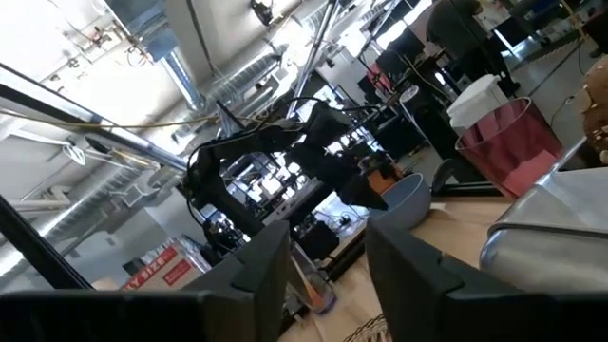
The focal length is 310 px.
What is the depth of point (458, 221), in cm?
52.0
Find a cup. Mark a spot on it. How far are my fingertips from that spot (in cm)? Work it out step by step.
Where the fingertips would meet: pixel (330, 225), depth ~ 10.9 cm
Cup: pixel (508, 142), depth ~ 32.3 cm
Ahead = object depth - fingertip depth = 32.3 - 10.9 = 21.4 cm
Right of the fingertips ~ 20.9 cm
Down from the fingertips ~ -5.0 cm
Distance = sqrt(ahead**2 + right**2 + down**2) = sqrt(21.4**2 + 20.9**2 + (-5.0)**2) = 30.3 cm
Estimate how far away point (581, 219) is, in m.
0.109
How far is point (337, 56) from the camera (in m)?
4.785
